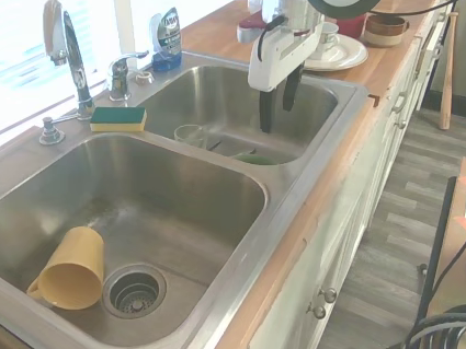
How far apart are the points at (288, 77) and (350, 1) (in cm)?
26.8
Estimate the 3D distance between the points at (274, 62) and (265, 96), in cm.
7.9
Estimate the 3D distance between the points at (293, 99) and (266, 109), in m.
0.097
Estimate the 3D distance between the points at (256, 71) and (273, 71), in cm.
2.5
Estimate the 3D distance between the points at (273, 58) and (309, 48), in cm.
15.0
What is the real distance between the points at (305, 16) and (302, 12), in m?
0.009
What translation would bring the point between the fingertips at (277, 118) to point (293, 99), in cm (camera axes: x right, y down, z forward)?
2.9, -3.6, 1.1
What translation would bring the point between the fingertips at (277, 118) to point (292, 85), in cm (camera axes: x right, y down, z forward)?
2.5, -5.8, 0.0
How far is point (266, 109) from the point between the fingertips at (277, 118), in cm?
7.0
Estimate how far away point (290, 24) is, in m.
0.620
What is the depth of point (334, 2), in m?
0.495
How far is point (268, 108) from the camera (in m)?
0.690
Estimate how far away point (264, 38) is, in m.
0.592
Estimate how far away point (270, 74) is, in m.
0.612
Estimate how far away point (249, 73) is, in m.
0.626
